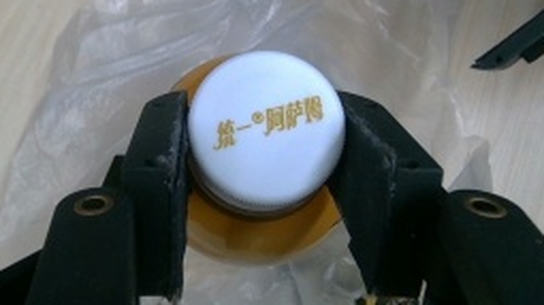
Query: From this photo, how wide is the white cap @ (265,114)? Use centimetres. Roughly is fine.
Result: Just about 3 cm.
